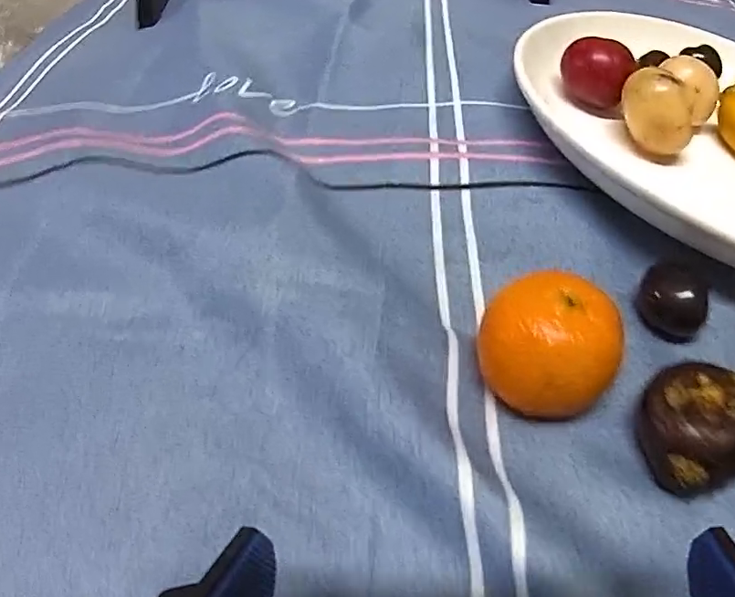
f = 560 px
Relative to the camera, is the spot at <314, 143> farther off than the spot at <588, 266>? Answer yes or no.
Yes
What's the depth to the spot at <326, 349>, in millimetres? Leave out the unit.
183
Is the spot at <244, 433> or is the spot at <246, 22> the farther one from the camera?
spot at <246, 22>
